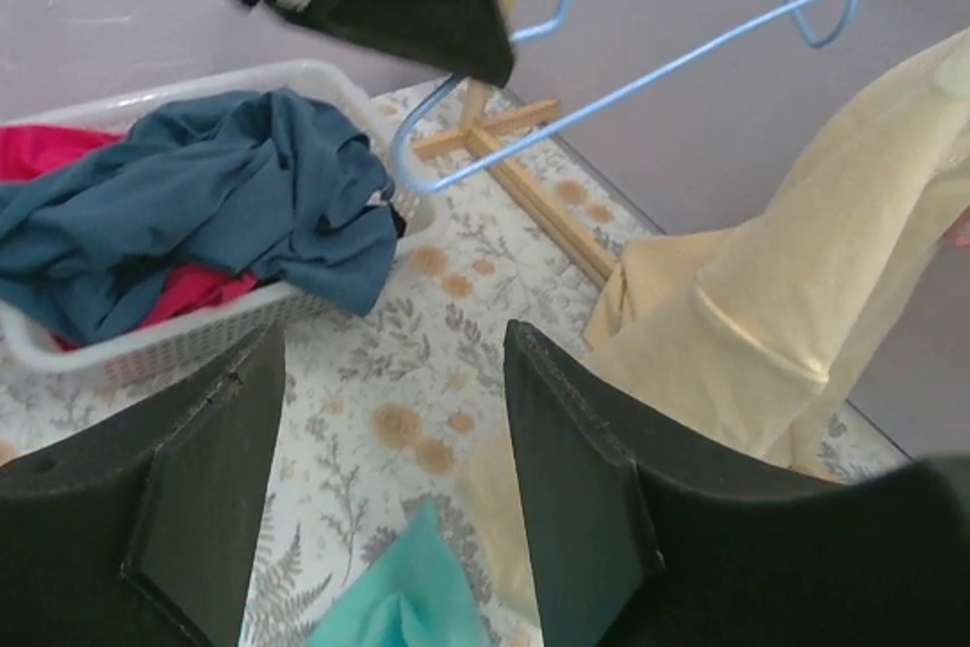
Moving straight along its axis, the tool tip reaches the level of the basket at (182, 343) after 0.203 meters.
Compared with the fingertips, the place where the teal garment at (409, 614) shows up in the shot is lower.
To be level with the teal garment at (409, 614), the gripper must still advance 0.027 meters.
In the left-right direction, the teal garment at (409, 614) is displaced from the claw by 0.007 meters right.
